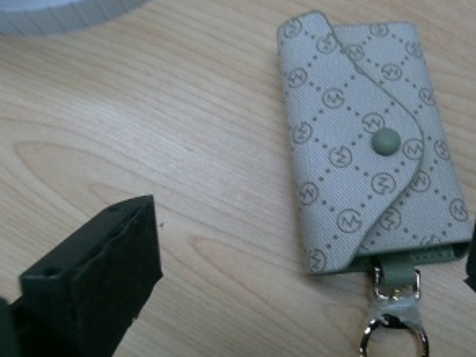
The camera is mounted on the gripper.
Measured across, the grey monogrammed key pouch comes to 0.06 m.
Judging by eye, the grey monogrammed key pouch is 0.12 m from the camera.
